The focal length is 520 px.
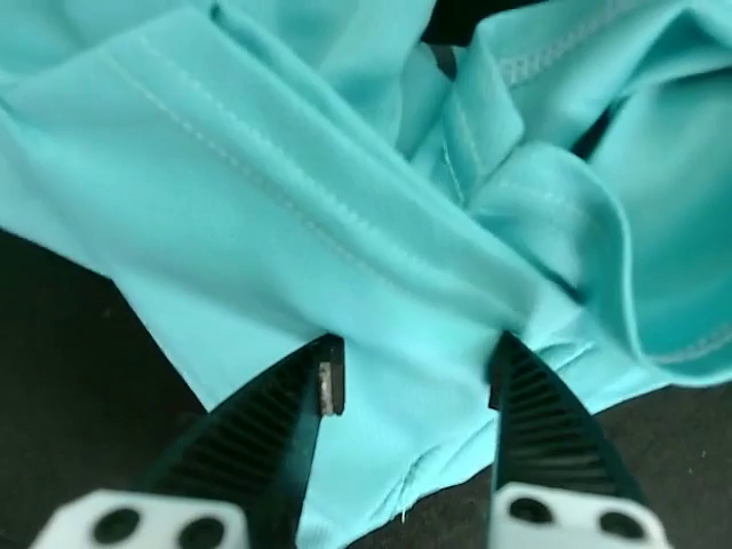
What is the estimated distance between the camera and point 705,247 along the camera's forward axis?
0.447 ft

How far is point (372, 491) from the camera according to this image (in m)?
0.170

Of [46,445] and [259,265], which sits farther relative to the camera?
[46,445]

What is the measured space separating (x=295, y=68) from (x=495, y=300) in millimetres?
77

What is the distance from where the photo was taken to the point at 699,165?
133 millimetres

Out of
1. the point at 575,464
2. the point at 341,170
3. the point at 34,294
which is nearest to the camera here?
the point at 575,464

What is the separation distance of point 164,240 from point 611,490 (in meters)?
0.118

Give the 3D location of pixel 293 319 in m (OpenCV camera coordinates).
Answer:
(-0.019, 0.015, 0.149)

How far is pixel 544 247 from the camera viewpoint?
0.135 m

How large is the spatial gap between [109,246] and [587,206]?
0.419 feet

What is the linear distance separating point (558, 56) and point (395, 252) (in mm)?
60

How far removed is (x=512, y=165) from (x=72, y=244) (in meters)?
0.124

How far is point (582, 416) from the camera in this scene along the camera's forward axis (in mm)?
97

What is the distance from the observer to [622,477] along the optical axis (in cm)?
8.3

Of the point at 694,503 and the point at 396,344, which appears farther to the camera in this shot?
the point at 694,503

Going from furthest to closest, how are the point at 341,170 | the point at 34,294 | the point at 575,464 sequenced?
the point at 34,294, the point at 341,170, the point at 575,464

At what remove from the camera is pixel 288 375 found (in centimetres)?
11.6

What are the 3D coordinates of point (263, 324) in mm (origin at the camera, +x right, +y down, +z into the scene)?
(-28, 17, 153)

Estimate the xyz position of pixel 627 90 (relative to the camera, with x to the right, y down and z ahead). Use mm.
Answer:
(64, -42, 125)

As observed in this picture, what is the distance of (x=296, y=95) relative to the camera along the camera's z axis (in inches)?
4.91

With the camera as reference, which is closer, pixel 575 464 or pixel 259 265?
pixel 575 464

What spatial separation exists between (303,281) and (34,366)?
112 mm

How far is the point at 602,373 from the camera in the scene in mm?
151
